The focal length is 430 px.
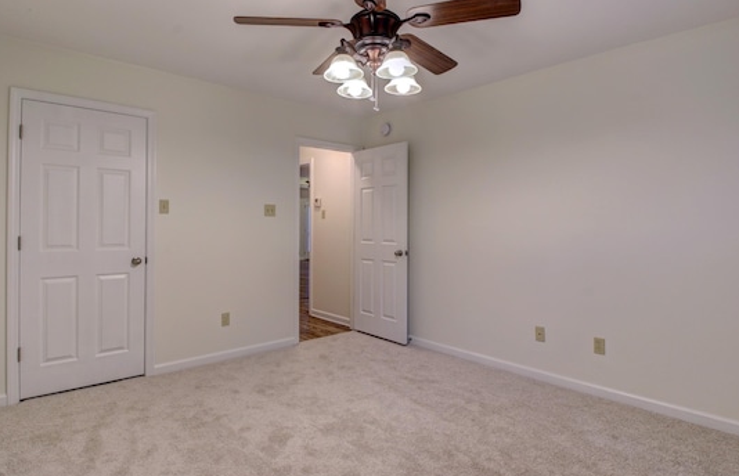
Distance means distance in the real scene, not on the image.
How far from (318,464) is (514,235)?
2.26 meters

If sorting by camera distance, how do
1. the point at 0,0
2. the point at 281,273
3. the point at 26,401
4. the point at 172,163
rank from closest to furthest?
the point at 0,0
the point at 26,401
the point at 172,163
the point at 281,273

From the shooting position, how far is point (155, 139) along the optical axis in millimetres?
3276

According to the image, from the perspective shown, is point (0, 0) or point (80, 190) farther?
point (80, 190)

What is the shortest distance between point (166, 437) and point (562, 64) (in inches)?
140

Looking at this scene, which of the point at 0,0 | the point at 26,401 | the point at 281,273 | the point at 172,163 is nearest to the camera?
the point at 0,0

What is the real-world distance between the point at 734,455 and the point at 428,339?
228cm

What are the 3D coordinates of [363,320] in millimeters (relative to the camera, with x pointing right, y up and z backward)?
(-69, -885, -4614)

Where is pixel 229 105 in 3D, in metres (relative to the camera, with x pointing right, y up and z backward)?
(-1.23, 1.16, -3.67)

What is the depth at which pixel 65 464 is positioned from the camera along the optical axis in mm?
2081

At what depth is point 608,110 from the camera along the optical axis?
2931mm

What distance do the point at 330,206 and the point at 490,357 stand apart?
103 inches

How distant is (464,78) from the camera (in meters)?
3.42

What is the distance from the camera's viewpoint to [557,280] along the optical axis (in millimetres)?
3233

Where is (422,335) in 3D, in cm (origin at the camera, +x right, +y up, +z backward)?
(51, -94, -417)

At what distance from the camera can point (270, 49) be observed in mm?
2820

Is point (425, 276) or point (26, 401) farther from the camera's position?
point (425, 276)

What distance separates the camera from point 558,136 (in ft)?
10.5

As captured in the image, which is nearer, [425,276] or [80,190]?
[80,190]

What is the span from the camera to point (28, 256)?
2786 millimetres

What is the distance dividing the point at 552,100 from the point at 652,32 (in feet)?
2.38

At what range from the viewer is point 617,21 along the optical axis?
2479 mm

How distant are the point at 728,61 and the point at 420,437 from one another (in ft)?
9.14
